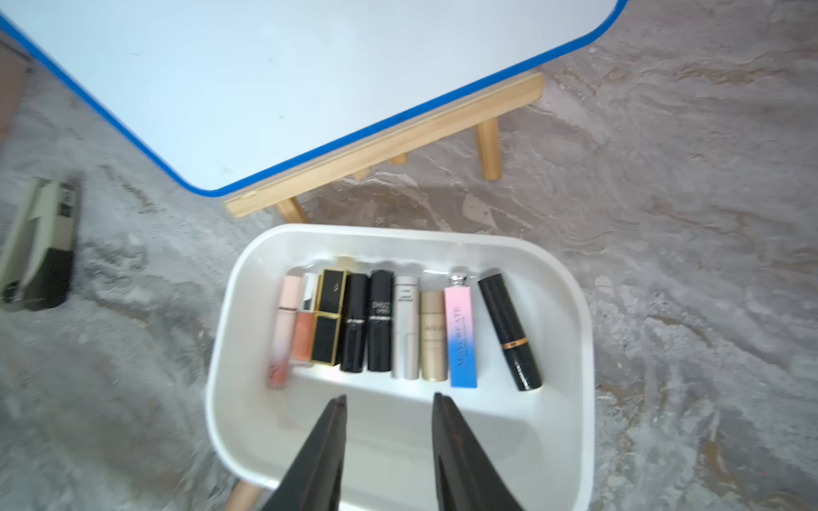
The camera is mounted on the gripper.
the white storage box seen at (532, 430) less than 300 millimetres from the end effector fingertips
Yes
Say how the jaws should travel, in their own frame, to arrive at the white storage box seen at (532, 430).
Right by 95 millimetres, down by 111 millimetres, forward by 69 millimetres
